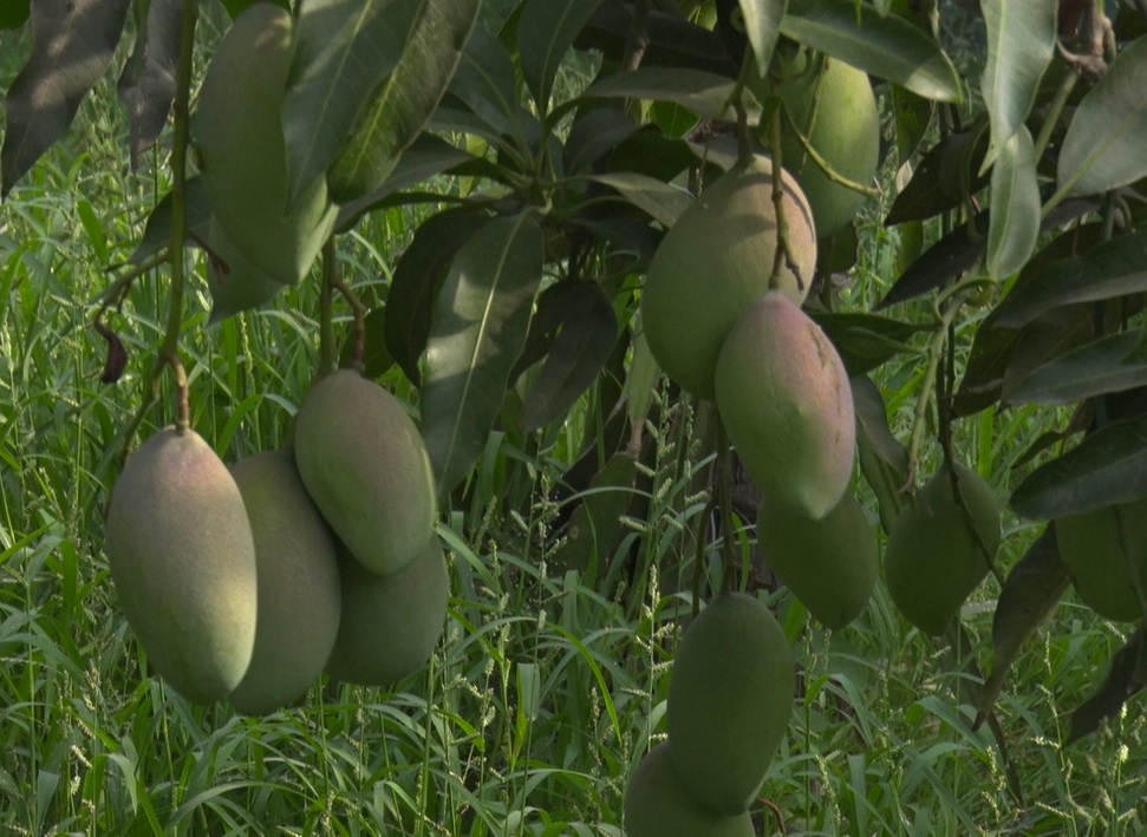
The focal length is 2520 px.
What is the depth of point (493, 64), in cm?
144.5
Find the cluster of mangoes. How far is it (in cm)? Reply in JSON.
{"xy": [282, 554], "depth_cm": 113.2}
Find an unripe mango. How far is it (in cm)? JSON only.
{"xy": [186, 564], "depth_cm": 107.7}
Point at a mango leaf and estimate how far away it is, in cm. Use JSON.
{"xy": [478, 340], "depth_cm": 132.5}
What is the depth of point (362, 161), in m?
1.083
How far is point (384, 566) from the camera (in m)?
1.143
